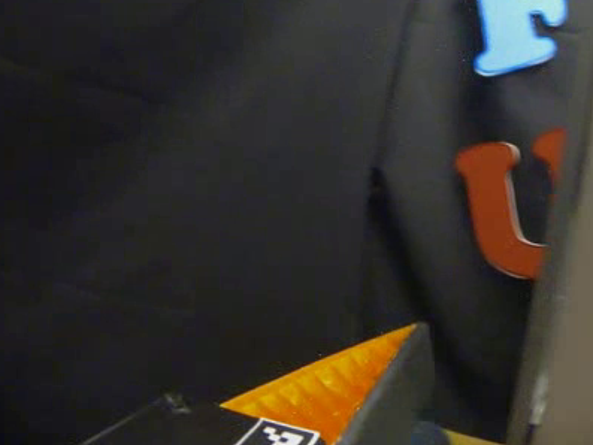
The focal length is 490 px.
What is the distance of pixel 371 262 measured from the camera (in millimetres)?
1074

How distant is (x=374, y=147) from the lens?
3.367 feet

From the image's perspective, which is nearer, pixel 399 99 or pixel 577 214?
pixel 577 214

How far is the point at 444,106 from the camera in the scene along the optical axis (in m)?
0.958

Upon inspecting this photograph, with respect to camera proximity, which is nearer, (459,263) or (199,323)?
(199,323)

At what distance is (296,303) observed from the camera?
3.038 feet

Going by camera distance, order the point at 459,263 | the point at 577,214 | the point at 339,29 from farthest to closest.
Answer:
1. the point at 459,263
2. the point at 339,29
3. the point at 577,214

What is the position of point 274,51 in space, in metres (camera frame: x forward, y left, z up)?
(0.740, 0.052, 0.293)

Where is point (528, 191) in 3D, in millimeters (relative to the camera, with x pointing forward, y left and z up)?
(901, -469, 66)

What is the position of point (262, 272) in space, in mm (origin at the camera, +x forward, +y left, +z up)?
(847, 66, -97)

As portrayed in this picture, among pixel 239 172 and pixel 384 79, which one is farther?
pixel 384 79

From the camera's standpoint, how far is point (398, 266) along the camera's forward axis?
3.440 ft

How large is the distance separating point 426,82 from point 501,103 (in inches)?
6.73

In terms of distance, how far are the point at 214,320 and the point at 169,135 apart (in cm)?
32.3

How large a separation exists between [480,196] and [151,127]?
0.674 meters

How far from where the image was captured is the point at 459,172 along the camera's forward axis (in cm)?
96.7

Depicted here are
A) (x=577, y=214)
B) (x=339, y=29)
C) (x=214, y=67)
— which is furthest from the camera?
(x=339, y=29)

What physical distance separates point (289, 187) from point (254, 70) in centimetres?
23.3

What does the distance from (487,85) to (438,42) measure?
0.522ft

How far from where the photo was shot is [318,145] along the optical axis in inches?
34.86

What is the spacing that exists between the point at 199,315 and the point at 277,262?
0.194 meters

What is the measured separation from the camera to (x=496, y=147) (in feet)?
2.996

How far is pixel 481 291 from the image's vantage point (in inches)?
38.63
